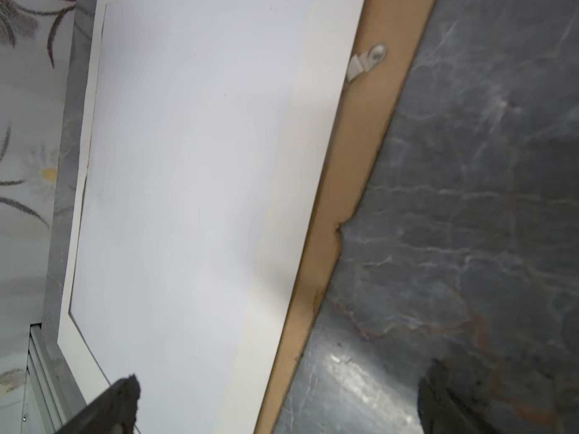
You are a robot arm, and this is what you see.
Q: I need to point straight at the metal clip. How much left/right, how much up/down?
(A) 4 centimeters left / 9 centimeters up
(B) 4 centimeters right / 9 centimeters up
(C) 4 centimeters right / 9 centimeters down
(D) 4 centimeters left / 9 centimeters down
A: B
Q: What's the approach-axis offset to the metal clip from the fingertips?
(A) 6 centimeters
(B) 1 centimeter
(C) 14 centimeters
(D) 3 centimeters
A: A
